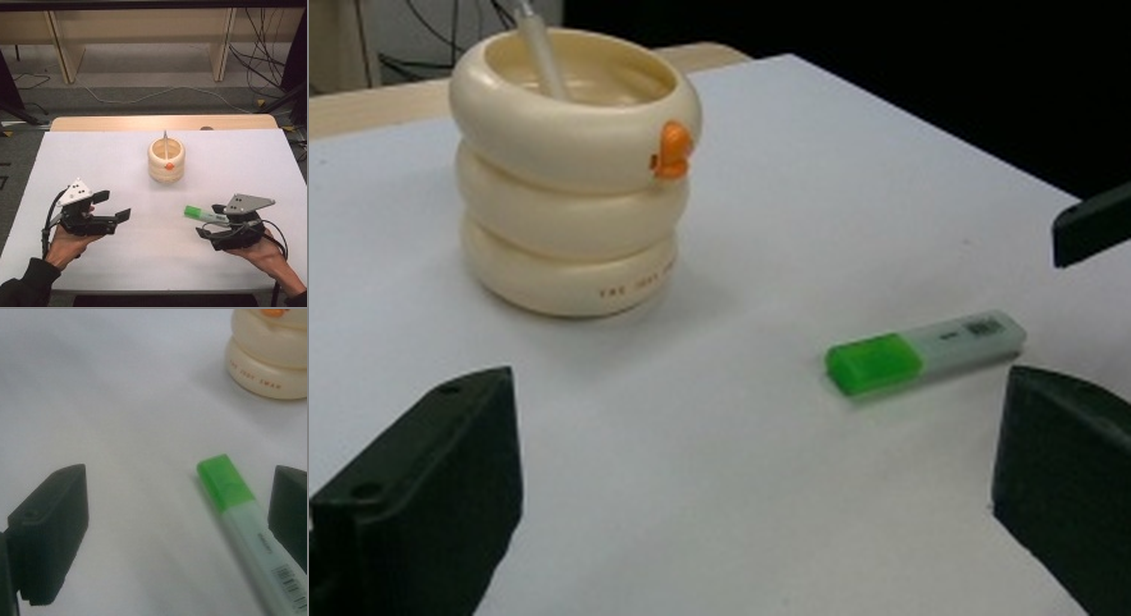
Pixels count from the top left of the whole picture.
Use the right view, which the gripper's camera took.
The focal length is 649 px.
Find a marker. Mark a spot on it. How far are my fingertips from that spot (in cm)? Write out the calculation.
Where the fingertips would meet: pixel (762, 400), depth ≈ 11.4 cm
Marker: pixel (923, 349), depth ≈ 30.8 cm
Ahead = object depth - fingertip depth = 30.8 - 11.4 = 19.4 cm
Right of the fingertips ≈ 9.3 cm
Down from the fingertips ≈ -1.1 cm
Straight-line distance = √(ahead² + right² + down²) = √(19.4² + 9.3² + (-1.1)²) = 21.5 cm
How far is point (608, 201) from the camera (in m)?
0.26
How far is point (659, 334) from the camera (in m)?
0.30
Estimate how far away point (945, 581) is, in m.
0.23
